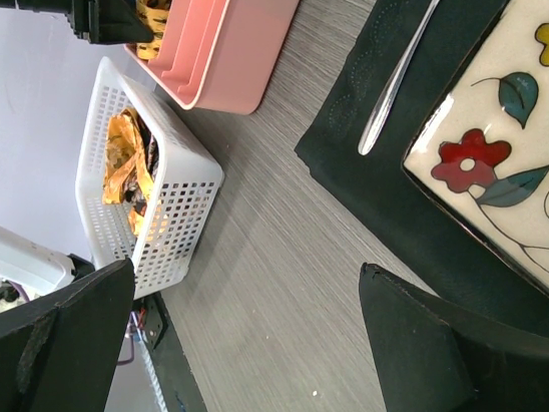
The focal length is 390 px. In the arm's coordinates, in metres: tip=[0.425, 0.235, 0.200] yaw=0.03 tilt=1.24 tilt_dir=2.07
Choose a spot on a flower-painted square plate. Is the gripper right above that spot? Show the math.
Flower-painted square plate: pixel (500, 152)
Where the gripper would land: (452, 274)
Gap right in the image ≈ 0.036 m
Gap up in the image ≈ 0.071 m
Image right, in the arm's axes = (cos(yaw), sin(yaw)) = (cos(0.03), sin(0.03)) = (1.000, 0.030)
Image up, in the arm's axes = (-sin(yaw), cos(yaw)) = (-0.030, 1.000)
Move = gap right × image right + gap up × image up = 0.036 × (1.000, 0.030) + 0.071 × (-0.030, 1.000) = (0.034, 0.072) m
Goal = tip + move = (0.425, 0.235) + (0.034, 0.072) = (0.459, 0.307) m
Length of the move = √(0.034² + 0.072²) = 0.080 m
Lined up (within 0.02 m)? 0.080 ≥ 0.02, so no
